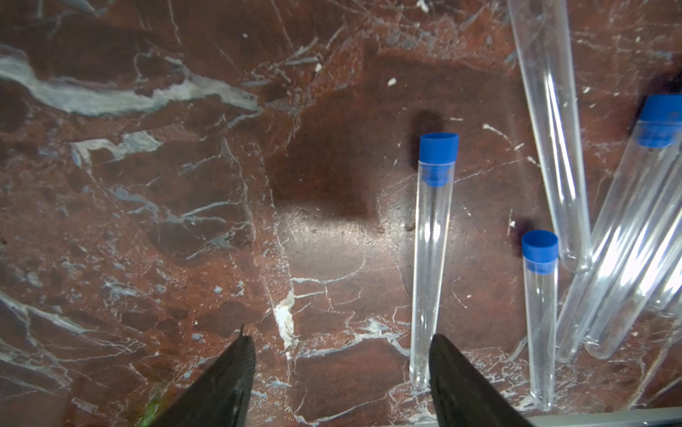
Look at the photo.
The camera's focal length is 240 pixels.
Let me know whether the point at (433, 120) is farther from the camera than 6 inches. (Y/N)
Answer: N
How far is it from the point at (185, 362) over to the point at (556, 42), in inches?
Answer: roughly 9.8 inches
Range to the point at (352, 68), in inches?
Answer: roughly 3.8 inches
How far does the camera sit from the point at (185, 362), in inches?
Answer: roughly 6.0 inches
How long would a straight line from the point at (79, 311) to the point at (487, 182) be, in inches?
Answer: roughly 9.0 inches
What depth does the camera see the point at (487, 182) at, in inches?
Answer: roughly 4.7 inches
